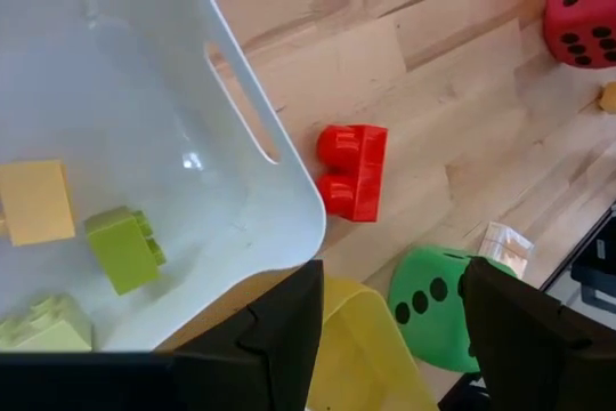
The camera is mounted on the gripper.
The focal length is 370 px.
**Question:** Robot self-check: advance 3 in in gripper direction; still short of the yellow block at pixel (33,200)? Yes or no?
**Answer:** no

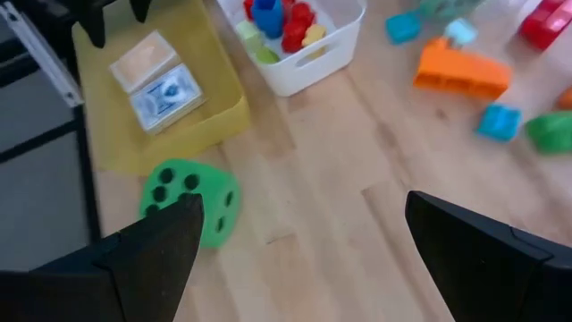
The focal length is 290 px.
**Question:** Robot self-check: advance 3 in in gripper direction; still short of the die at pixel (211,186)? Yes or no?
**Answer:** yes

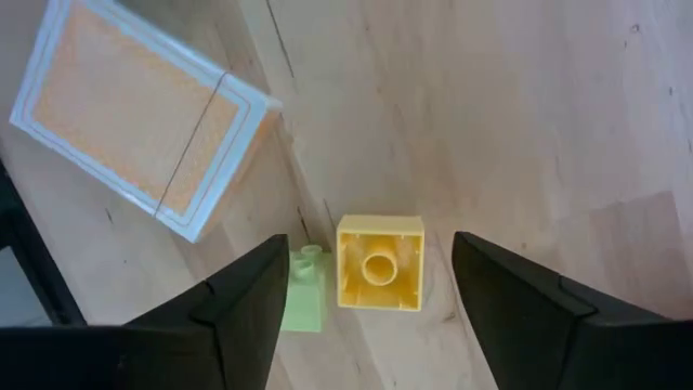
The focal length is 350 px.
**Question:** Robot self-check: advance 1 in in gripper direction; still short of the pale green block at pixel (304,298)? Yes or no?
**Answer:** no

